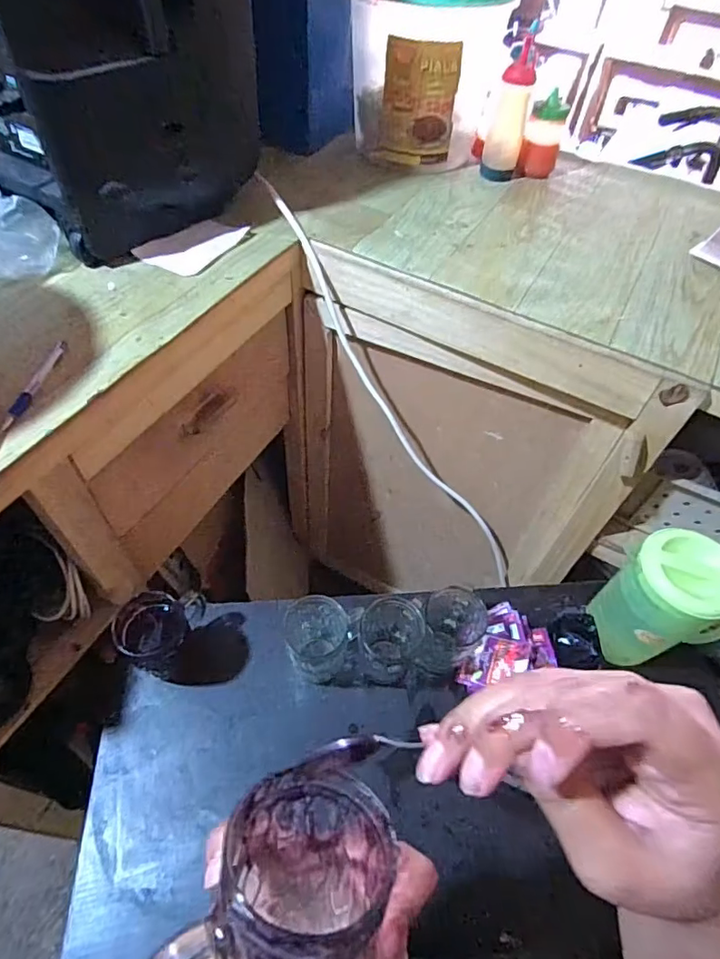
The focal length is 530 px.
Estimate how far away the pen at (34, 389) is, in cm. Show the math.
Edge pixels: (66, 344), (0, 432)
True size across the line of sight ≈ 11.8 cm
Size in the image = √((66 - 0)² + (432 - 344)²) = 110 px
Depth = focal length · true size / size in the image = 530 · 11.8 / 110 = 56.9 cm
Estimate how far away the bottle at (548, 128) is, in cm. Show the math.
Edge pixels: (555, 88), (532, 178)
True size across the line of sight ≈ 15.9 cm
Size in the image = √((555 - 532)² + (178 - 88)²) = 93 px
Depth = focal length · true size / size in the image = 530 · 15.9 / 93 = 90.6 cm
